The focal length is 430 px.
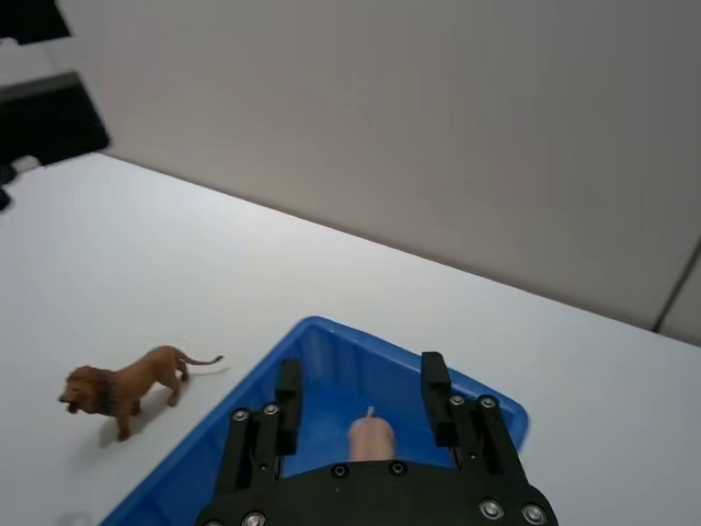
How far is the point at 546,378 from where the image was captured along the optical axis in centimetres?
36.7

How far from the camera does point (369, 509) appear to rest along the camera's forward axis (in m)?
0.103

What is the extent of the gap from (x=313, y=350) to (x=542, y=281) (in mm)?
258

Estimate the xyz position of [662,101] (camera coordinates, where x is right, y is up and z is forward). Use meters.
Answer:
(0.230, 0.119, 0.314)

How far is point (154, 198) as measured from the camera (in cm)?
64.7

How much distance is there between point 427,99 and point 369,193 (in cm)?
13.5

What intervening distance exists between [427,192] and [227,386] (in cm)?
28.6

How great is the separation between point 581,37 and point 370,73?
19.3 centimetres

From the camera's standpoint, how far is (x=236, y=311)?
45.7cm

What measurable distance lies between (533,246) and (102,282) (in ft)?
1.604

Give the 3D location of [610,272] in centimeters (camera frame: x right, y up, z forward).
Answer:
(24.8, -0.8, 40.4)

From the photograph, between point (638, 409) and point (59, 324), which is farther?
point (59, 324)

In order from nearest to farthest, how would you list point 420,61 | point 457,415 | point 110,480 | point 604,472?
point 457,415 < point 604,472 < point 110,480 < point 420,61

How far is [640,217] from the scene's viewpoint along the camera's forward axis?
36.3cm

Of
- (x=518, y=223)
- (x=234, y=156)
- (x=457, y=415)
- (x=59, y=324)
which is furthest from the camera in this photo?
(x=234, y=156)

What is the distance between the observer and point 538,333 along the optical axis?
40.6 centimetres

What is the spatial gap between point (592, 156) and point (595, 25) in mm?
99

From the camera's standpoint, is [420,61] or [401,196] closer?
[420,61]

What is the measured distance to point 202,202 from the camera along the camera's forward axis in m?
0.633

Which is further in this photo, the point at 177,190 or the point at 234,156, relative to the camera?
the point at 177,190

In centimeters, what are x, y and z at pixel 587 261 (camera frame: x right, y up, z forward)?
(23.0, 0.2, 41.2)

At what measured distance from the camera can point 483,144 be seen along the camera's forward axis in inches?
16.13

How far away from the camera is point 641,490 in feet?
0.961
